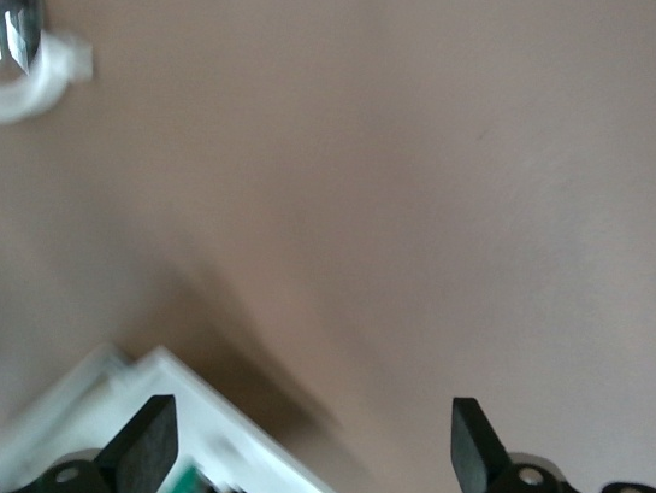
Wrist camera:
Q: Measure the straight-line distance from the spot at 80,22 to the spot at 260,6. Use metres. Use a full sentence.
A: The real-world distance between the spot at 80,22 and the spot at 260,6 is approximately 0.146 metres.
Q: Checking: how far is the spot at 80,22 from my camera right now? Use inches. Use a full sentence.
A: The camera is separated from the spot at 80,22 by 14.0 inches.
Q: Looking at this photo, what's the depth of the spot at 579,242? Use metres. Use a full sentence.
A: The depth of the spot at 579,242 is 0.350 metres.
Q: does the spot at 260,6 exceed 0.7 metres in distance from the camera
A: no
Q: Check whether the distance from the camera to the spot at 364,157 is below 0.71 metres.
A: yes
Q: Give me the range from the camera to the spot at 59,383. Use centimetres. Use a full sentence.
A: The range from the camera to the spot at 59,383 is 60.1 centimetres.
